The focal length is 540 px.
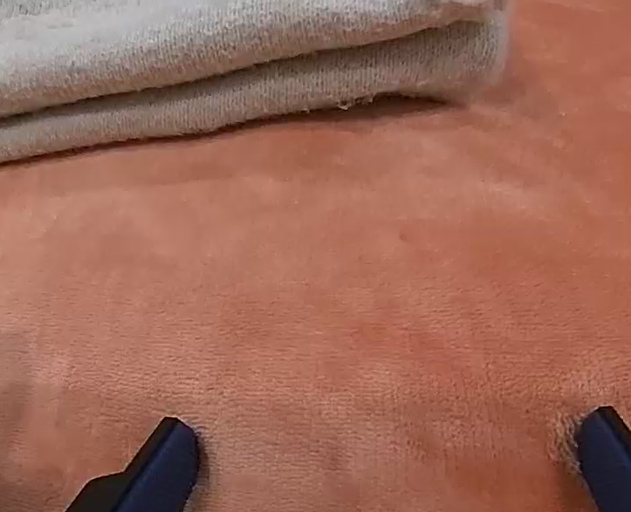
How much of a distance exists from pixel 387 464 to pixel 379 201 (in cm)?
8.0

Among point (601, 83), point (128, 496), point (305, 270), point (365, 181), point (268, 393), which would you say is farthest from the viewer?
point (601, 83)

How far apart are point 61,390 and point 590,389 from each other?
0.124 metres

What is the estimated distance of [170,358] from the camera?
0.124 m

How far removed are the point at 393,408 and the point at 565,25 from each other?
0.247 m

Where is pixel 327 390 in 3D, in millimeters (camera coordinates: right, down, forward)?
(2, 29, 115)

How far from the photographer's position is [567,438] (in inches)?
3.91

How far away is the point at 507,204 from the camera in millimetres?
152

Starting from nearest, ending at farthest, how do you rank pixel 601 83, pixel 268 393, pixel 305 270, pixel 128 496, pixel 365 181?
pixel 128 496, pixel 268 393, pixel 305 270, pixel 365 181, pixel 601 83

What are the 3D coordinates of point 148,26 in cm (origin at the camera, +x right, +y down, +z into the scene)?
(-6.1, -8.1, 17.3)

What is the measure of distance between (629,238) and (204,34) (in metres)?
0.150

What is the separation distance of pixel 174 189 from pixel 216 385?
0.251 feet

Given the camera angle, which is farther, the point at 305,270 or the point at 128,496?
the point at 305,270

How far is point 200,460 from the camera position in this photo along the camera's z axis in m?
0.105

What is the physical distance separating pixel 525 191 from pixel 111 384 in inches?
5.07

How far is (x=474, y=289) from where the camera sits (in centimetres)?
13.0

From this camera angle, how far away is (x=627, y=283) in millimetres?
127

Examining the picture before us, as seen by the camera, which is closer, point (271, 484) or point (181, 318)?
point (271, 484)

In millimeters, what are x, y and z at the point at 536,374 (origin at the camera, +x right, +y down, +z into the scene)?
(49, 27, 111)

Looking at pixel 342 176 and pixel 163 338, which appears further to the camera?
pixel 342 176

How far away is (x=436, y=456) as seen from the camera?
10.1 centimetres

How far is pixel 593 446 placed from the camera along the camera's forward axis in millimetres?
91

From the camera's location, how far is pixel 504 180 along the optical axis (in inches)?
6.29
